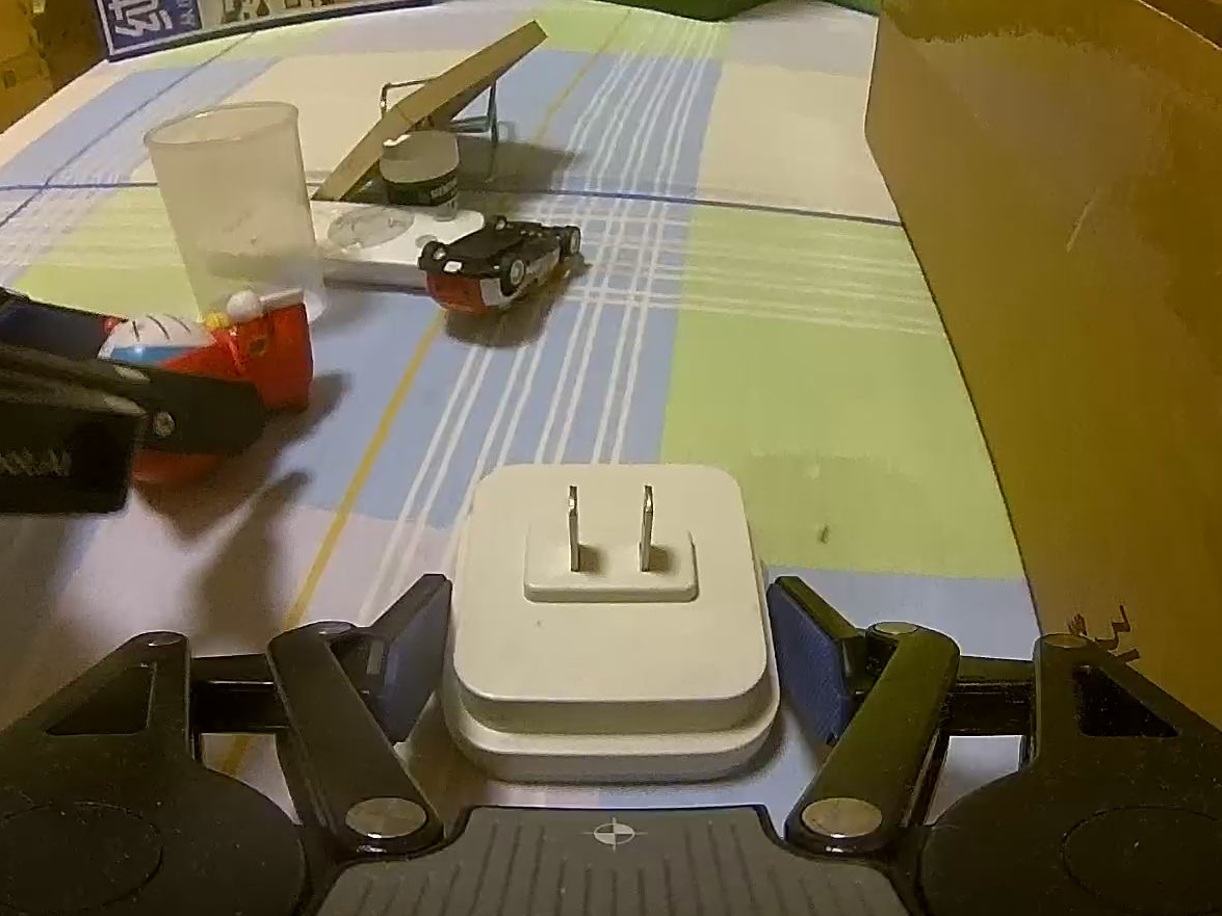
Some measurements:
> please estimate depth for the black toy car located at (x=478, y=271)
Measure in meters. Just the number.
0.220
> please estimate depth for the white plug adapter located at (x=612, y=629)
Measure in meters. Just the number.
0.119
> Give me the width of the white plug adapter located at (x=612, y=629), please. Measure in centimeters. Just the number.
5.0
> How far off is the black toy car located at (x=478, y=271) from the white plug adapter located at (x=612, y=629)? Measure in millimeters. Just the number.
131
